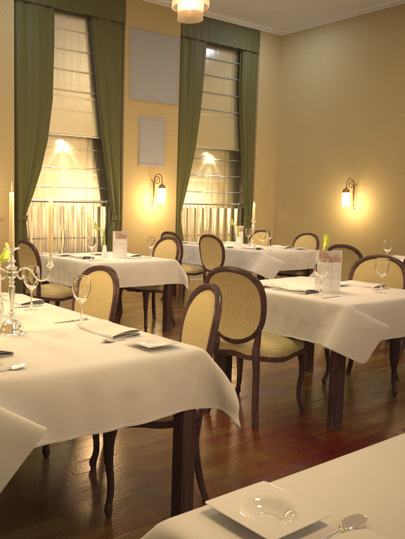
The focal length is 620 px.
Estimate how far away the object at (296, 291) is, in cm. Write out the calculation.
Edges: (268, 287), (318, 293)
True size ≈ 33.6 cm
Size in pixels = √((318 − 268)² + (293 − 287)²) = 50 px
Depth = focal length × true size ÷ size in pixels = 620 × 33.6 ÷ 50 = 416.6 cm
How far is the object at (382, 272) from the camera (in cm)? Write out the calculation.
Edges: (382, 257), (380, 292)
True size ≈ 23.4 cm
Size in pixels = √((382 − 380)² + (292 − 257)²) = 35 px
Depth = focal length × true size ÷ size in pixels = 620 × 23.4 ÷ 35 = 414.5 cm
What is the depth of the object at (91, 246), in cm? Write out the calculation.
Edges: (91, 236), (91, 259)
True size ≈ 22.6 cm
Size in pixels = 259 − 236 = 23 px
Depth = focal length × true size ÷ size in pixels = 620 × 22.6 ÷ 23 = 609.2 cm
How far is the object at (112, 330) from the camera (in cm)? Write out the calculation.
Edges: (86, 319), (137, 334)
True size ≈ 23.1 cm
Size in pixels = √((137 − 86)² + (334 − 319)²) = 53 px
Depth = focal length × true size ÷ size in pixels = 620 × 23.1 ÷ 53 = 270.2 cm
